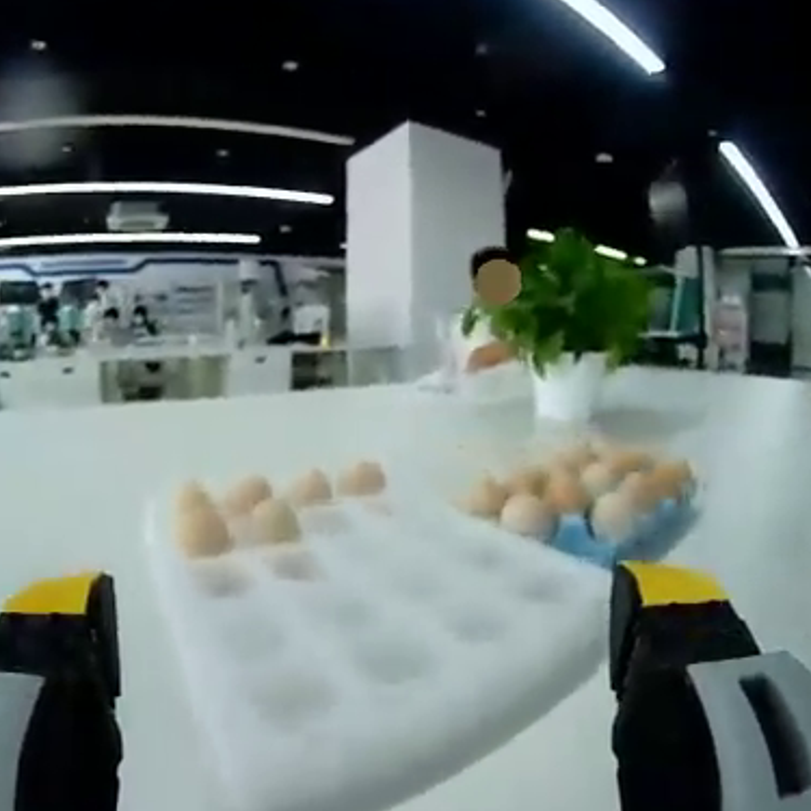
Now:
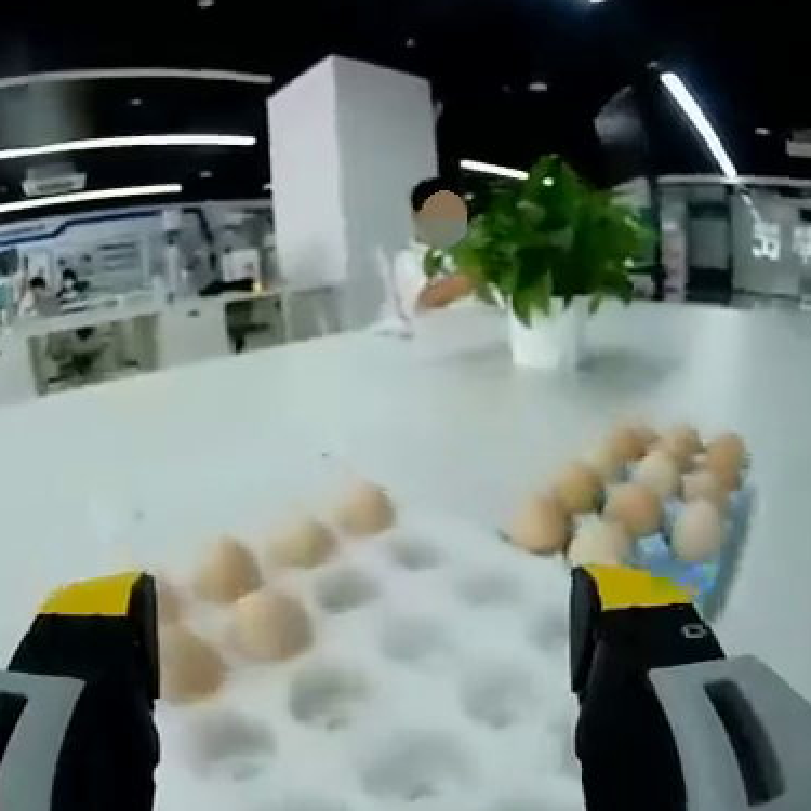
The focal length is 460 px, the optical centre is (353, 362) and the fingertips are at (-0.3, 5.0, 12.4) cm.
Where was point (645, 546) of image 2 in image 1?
[566, 520]
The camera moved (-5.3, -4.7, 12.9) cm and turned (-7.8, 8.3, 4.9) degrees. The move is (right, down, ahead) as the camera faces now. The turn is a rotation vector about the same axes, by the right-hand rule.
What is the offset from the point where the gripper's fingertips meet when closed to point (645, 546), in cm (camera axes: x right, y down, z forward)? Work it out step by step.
Same point in image 1: (566, 520)
Lens distortion: too large to triangulate
Depth ≈ 21.9 cm
Right of the camera ≈ 17.5 cm
Down from the camera ≈ 11.0 cm
From the fingertips = (right, down, depth) - fingertips = (17.5, 11.0, 21.9) - (-0.3, 5.0, 12.4) = (17.8, 6.0, 9.5) cm
Between the fingers? no
